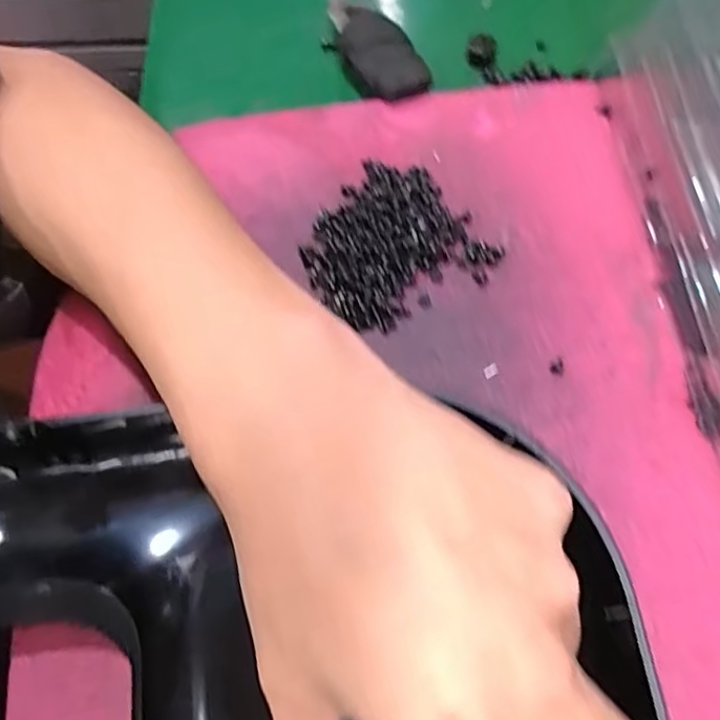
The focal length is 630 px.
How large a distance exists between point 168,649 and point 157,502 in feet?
0.152

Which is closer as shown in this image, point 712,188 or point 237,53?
point 712,188

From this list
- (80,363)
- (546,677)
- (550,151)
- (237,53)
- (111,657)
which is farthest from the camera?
(237,53)

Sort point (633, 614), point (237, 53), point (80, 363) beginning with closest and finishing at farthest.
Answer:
point (633, 614), point (80, 363), point (237, 53)

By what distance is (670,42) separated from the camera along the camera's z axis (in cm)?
23.8

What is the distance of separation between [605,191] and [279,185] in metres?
0.141

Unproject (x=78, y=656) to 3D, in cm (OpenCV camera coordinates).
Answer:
(-9.1, 9.5, 21.0)

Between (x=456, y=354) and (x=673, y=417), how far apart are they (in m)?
0.084

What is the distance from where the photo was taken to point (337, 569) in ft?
0.480

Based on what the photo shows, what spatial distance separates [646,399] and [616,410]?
13 mm

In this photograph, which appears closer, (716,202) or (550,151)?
(716,202)

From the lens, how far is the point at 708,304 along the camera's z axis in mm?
235

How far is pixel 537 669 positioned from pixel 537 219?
177 millimetres

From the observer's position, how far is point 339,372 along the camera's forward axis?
0.522 feet

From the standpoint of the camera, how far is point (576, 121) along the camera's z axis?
0.924 ft

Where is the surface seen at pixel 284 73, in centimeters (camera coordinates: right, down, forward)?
(-3.8, -14.4, 30.6)

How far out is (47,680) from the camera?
0.678ft

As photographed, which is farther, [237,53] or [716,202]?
[237,53]

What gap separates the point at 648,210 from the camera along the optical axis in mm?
271

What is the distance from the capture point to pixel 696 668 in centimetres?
21.3

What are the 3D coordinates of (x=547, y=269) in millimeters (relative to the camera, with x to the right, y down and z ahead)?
(76, -37, 257)

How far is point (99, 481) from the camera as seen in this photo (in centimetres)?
21.6

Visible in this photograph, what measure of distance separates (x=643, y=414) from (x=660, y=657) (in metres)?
0.081
